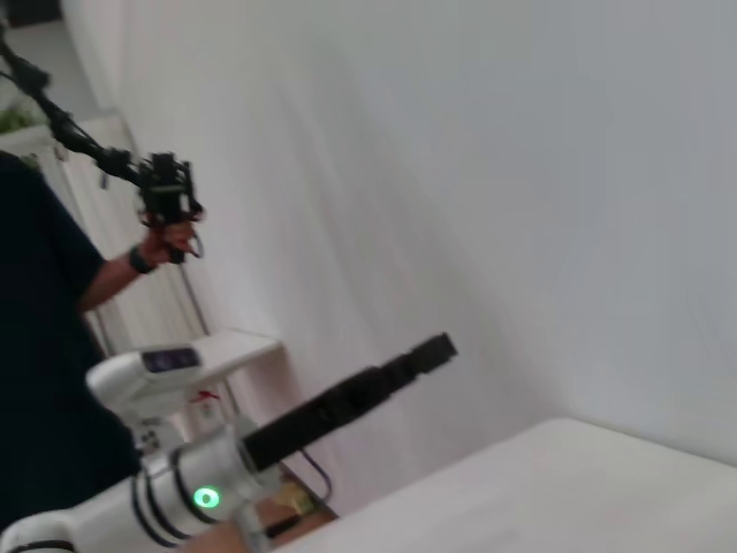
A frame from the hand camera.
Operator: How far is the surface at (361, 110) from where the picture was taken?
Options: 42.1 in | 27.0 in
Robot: 42.1 in
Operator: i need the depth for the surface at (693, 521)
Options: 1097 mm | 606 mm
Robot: 606 mm
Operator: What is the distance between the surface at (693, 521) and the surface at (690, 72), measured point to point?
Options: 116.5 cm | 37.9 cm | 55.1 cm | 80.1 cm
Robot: 37.9 cm
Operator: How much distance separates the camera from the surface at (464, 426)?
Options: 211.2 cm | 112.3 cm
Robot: 112.3 cm
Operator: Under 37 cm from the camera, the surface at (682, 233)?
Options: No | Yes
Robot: No
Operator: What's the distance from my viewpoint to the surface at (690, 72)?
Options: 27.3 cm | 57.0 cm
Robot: 57.0 cm
